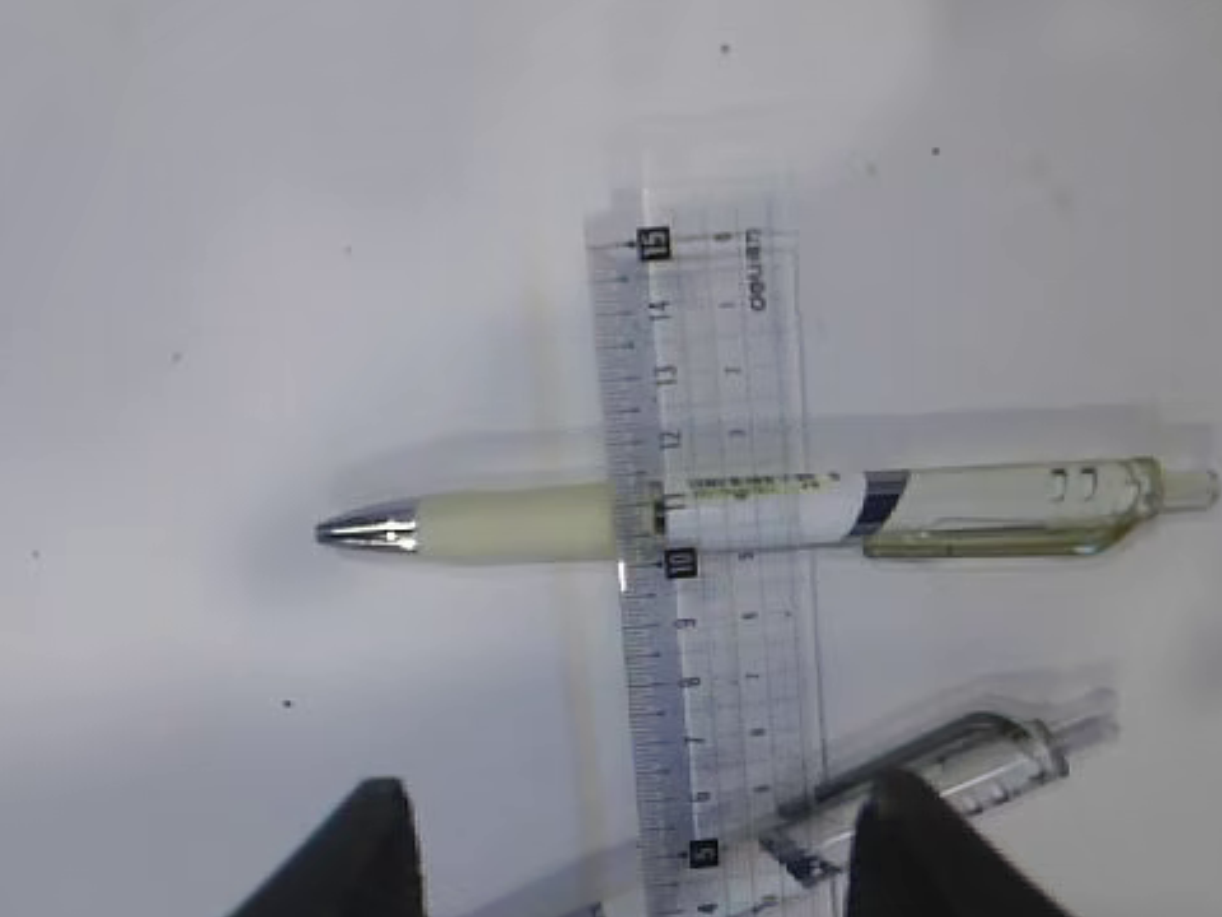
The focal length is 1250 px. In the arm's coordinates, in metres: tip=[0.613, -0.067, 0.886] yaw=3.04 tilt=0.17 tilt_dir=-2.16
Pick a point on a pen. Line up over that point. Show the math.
Pen: pixel (1070, 508)
Going straight down, the gripper lands at: (576, 557)
Gap right in the picture ≈ 0.082 m
Gap up in the picture ≈ 0.007 m
Picture right, in the arm's axes = (cos(yaw), sin(yaw)) = (cos(3.04), sin(3.04)) = (-0.995, 0.101)
Picture up, in the arm's axes = (-sin(yaw), cos(yaw)) = (-0.101, -0.995)
Move = gap right × picture right + gap up × picture up = 0.082 × (-0.995, 0.101) + 0.007 × (-0.101, -0.995) = (-0.082, 0.001) m
New position = tip + move = (0.613, -0.067) + (-0.082, 0.001) = (0.531, -0.066) m
Distance to move = √((-0.082)² + 0.001²) = 0.082 m
Lined up before moving (within 0.02 m)? 0.082 ≥ 0.02, so no
